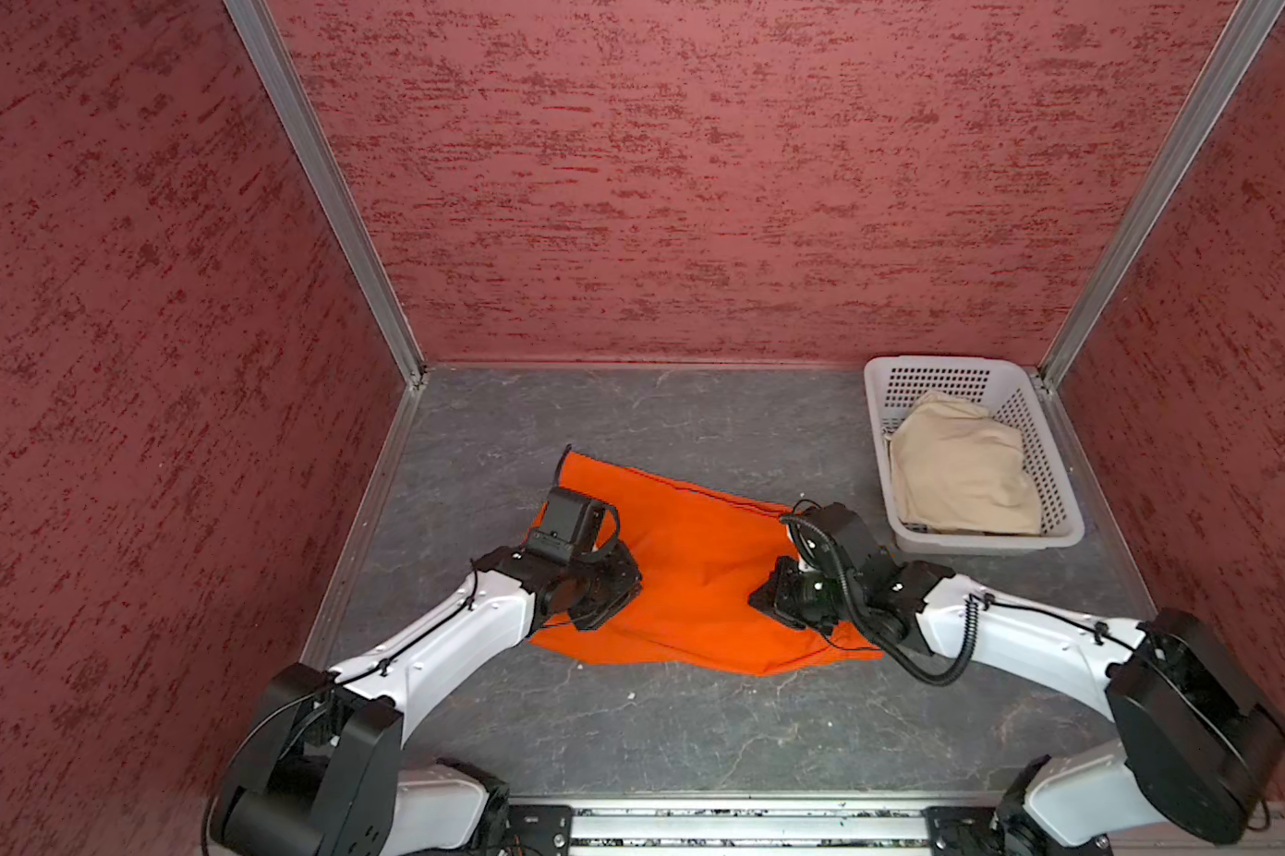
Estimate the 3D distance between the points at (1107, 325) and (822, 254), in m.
0.503
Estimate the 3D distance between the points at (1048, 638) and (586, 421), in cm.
82.0
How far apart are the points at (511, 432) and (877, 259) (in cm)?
67.5
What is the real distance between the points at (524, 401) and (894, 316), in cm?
67.3
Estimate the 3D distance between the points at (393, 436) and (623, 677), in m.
0.633
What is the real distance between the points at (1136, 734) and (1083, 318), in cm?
86.9
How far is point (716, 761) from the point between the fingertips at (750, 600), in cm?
19.5
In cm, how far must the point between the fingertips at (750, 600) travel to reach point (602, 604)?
19.8
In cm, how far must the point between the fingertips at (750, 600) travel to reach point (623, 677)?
20.0
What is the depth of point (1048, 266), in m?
1.109
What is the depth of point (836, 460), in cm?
111.3
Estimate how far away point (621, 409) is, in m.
1.177
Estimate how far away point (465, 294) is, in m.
1.150
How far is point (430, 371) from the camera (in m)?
1.255
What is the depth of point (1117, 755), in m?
0.537
